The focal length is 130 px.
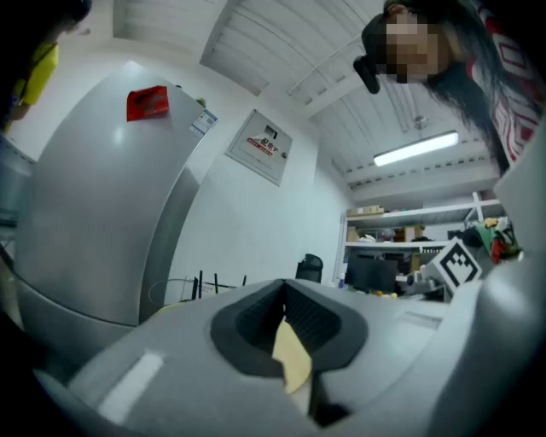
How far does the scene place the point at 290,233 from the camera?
94.6cm

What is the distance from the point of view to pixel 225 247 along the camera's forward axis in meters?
0.680

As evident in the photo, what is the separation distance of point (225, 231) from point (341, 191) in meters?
1.747

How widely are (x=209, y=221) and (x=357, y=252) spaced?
1999 mm

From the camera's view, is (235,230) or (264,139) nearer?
(235,230)

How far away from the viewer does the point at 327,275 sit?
1414mm

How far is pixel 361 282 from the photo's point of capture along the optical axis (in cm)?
119.2

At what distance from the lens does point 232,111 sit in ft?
3.016

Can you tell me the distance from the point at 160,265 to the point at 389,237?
2341 millimetres

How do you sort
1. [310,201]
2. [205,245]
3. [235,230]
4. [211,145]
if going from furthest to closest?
[310,201] → [211,145] → [235,230] → [205,245]

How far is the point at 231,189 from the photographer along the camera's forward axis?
0.731m

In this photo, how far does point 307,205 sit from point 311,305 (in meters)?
1.051

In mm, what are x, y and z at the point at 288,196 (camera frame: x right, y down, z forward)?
(102, -150, 971)

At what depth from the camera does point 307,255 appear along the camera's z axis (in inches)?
43.29

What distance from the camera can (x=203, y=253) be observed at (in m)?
0.610

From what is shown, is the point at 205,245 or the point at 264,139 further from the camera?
the point at 264,139

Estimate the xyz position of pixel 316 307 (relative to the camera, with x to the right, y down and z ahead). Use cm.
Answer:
(2.5, 5.5, 6.5)

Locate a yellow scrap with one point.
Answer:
(293,358)
